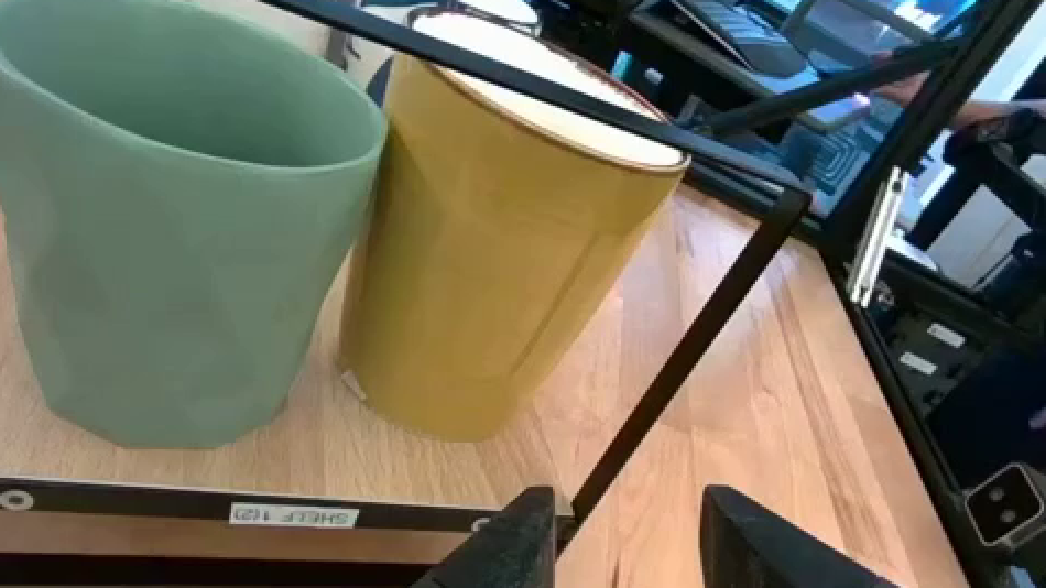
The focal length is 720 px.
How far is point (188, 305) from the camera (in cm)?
17.6
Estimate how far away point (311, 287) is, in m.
0.194
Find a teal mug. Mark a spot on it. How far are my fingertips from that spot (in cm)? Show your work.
Where the fingertips would meet: pixel (625, 513), depth ≈ 11.0 cm
Teal mug: pixel (179, 227), depth ≈ 15.8 cm
Forward = object depth - fingertip depth = 15.8 - 11.0 = 4.8 cm
Right of the fingertips ≈ -9.5 cm
Down from the fingertips ≈ -5.5 cm
Distance = sqrt(forward^2 + right^2 + down^2) = sqrt(4.8^2 + (-9.5)^2 + (-5.5)^2) = 12.0 cm
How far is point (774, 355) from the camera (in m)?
0.537
